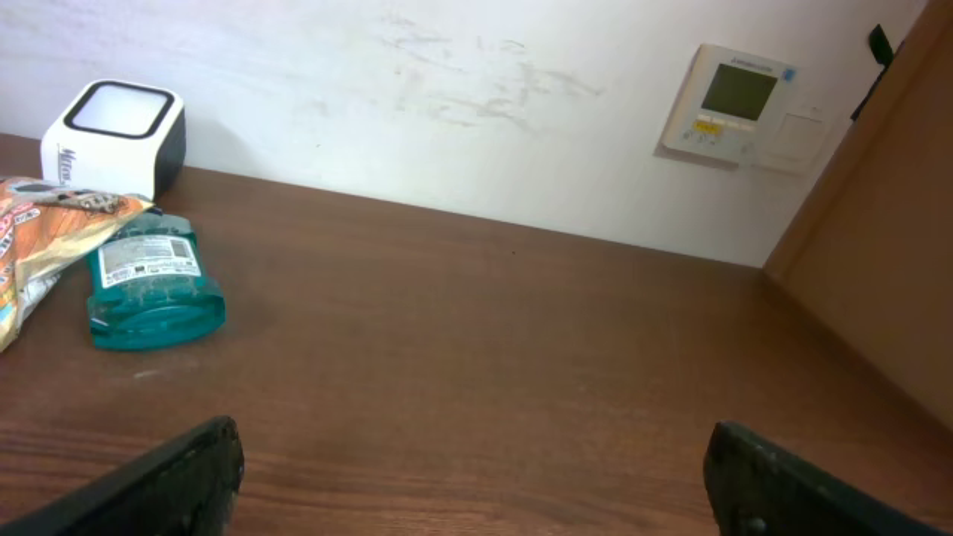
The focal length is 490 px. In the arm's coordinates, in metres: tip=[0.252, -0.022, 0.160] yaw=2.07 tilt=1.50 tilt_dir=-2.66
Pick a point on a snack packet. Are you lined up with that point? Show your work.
Snack packet: at (57, 221)
Where the gripper would land if lowered straight down: below the picture
Gap right in the picture ≈ -0.254 m
Gap up in the picture ≈ 0.218 m
Picture right, in the arm's axes = (cos(yaw), sin(yaw)) = (cos(2.07), sin(2.07)) = (-0.479, 0.878)
Picture up, in the arm's axes = (-sin(yaw), cos(yaw)) = (-0.878, -0.479)
Move = gap right × picture right + gap up × picture up = -0.254 × (-0.479, 0.878) + 0.218 × (-0.878, -0.479) = (-0.070, -0.327) m
Goal = tip + move = (0.252, -0.022) + (-0.070, -0.327) = (0.182, -0.349) m
Distance to move = √((-0.070)² + (-0.327)²) = 0.334 m
Lined up (within 0.02 m)? 0.334 ≥ 0.02, so no
